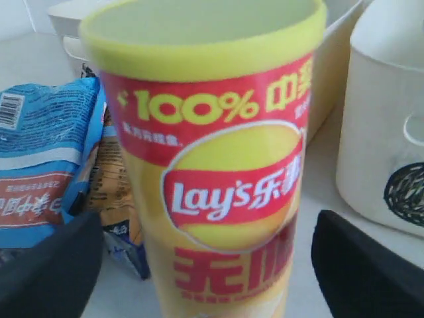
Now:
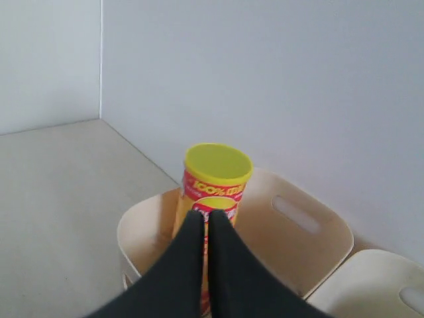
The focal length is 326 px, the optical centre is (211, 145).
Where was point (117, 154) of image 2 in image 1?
[55, 45]
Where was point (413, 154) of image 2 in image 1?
out of view
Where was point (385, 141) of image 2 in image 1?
out of view
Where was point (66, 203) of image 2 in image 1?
[17, 75]
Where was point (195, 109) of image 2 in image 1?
out of view
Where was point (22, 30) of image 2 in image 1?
out of view
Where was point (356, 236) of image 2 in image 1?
out of view
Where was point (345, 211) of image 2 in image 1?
out of view
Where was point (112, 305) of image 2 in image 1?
on the gripper
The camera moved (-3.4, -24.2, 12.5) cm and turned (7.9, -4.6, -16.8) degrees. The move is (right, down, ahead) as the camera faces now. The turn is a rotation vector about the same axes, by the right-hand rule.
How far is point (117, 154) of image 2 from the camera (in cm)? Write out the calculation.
Same point in image 1: (55, 45)
Lens distortion: small
Corrected for the turn = (55, 45) rotated by (-7.9, 4.6, 16.8) degrees = (117, 60)
Parallax in y = 60 - 154 = -94 px
Pixels from centre = 60 - 145 = -85 px
Depth = (focal length * move down - pixels from centre * move ahead) / parallax = (326 * (-24.2) - (-85) * 12.5) / (-94) = (-7889.2 - (-1062.5)) / (-94) = -6826.7 / (-94) = 72.6 cm
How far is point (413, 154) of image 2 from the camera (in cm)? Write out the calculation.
Same point in image 1: out of view, so can't triangulate
Estimated depth ~ 33.8 cm
